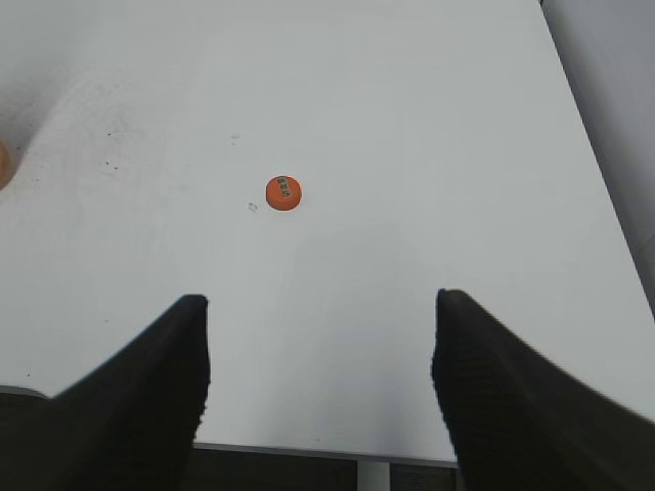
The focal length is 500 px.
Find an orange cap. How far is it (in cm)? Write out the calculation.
Pixel: (282, 189)
Opposite edges: (266, 193), (301, 193)
Apparent span = 301 - 266 = 35 px
True span: about 2.9 cm
Depth = focal length * true span / apparent span = 500 * 2.9 / 35 = 41.4 cm
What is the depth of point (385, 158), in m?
0.464
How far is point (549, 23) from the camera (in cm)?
64.1
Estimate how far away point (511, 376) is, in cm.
8.2
